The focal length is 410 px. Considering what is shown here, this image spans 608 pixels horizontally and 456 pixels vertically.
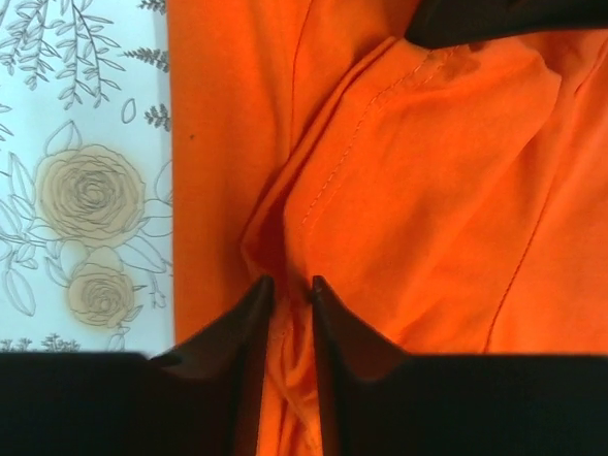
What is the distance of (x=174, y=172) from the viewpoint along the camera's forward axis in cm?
15.1

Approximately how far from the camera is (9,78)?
0.459 ft

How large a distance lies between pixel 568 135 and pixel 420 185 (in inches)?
2.73

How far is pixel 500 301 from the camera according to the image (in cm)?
19.0

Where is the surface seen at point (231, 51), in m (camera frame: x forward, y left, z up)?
(0.141, 0.025, 0.062)

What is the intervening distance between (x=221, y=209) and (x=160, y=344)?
6.6 centimetres

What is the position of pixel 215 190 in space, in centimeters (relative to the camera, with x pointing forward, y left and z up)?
(15.3, 3.4, 1.4)

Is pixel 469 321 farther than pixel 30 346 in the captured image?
Yes

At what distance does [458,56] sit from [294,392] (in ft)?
0.48

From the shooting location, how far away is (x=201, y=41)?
14.0cm

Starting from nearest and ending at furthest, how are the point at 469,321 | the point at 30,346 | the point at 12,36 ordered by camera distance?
the point at 12,36 < the point at 30,346 < the point at 469,321

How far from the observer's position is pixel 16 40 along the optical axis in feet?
0.45

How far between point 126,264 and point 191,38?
3.53 inches

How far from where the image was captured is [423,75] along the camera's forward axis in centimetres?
15.0

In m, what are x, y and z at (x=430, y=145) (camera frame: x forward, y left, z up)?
(0.164, -0.051, 0.033)

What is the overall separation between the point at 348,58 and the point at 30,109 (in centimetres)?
11.7

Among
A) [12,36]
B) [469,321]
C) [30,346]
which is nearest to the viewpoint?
[12,36]

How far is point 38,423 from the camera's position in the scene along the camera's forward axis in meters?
0.03

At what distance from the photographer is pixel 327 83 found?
15.2cm

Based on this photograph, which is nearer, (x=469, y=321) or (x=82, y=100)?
(x=82, y=100)

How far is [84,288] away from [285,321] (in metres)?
0.08

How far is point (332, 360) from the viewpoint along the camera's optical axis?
0.07 m
